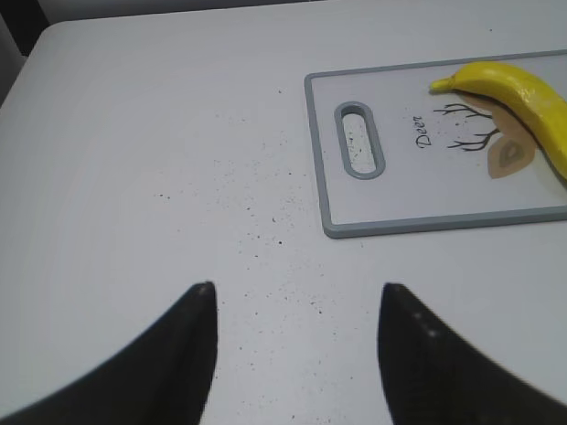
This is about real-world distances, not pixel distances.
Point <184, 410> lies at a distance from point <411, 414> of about 4.6 centimeters.
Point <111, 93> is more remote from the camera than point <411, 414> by 44.6 centimeters.
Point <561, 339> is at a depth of 32.9 centimeters.
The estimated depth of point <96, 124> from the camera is 50.8 centimeters.
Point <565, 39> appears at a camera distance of 53.4 centimeters.
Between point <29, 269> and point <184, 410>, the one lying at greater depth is point <29, 269>.
